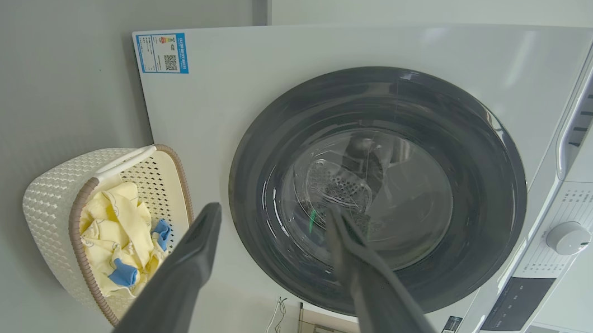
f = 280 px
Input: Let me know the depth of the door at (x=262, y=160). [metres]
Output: 0.490m
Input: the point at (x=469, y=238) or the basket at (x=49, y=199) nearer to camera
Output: the basket at (x=49, y=199)
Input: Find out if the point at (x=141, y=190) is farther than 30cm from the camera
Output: yes
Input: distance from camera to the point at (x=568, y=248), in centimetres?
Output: 45.6cm
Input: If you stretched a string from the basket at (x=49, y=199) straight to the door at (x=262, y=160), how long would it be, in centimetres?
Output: 30.6cm
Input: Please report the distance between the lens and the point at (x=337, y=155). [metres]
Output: 0.525m
